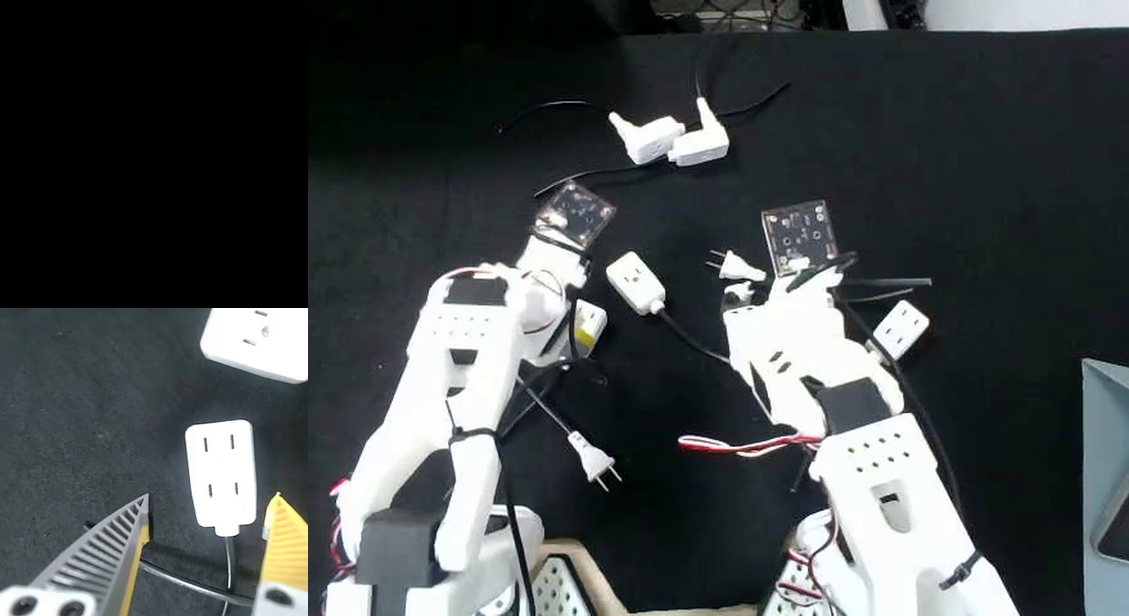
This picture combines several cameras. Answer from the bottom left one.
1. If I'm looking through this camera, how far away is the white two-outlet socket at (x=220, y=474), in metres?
Approx. 0.122 metres.
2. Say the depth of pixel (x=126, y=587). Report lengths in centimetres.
Approx. 9.4 centimetres.
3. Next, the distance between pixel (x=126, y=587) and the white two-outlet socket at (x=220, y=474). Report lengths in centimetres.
Approx. 5.8 centimetres.
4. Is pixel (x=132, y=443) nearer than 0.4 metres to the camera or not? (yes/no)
Yes.
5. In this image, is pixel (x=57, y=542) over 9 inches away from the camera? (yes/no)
No.
